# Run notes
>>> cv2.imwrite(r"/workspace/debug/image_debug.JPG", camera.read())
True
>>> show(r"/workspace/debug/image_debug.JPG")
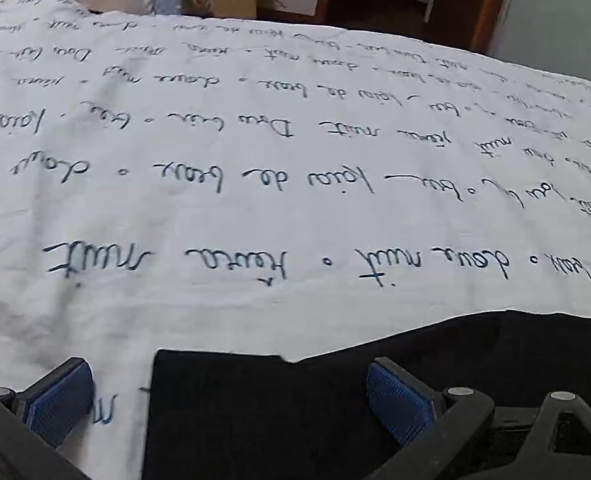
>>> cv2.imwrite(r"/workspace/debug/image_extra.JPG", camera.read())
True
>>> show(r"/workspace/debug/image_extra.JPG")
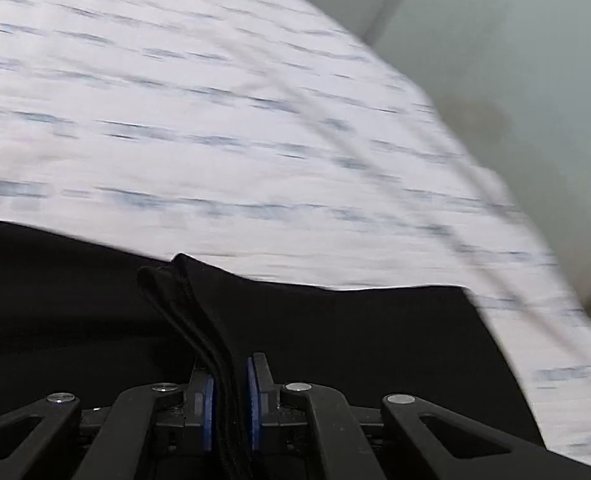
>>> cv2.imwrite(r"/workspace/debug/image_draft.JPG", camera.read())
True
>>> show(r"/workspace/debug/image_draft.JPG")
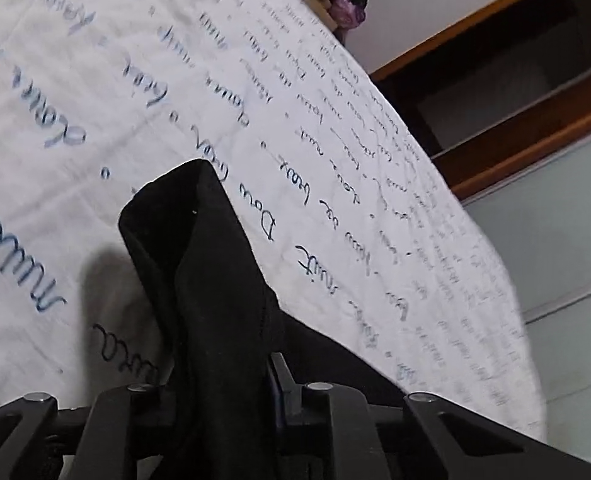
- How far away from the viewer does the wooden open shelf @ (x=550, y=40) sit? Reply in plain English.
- Around 3.153 metres.
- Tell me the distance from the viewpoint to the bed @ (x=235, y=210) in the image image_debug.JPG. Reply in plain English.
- The camera is 0.227 metres from the bed @ (x=235, y=210) in the image image_debug.JPG.
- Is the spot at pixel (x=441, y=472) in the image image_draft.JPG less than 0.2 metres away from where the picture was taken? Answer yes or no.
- Yes
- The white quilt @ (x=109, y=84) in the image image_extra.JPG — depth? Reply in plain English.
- Roughly 0.306 metres from the viewpoint.
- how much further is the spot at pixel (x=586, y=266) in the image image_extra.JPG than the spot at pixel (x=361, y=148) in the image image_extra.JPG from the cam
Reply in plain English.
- The spot at pixel (x=586, y=266) in the image image_extra.JPG is farther by 0.218 metres.
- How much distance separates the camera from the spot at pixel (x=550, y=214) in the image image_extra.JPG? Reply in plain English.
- The depth is 0.688 metres.
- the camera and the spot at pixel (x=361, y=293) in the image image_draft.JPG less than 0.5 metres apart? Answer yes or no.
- Yes
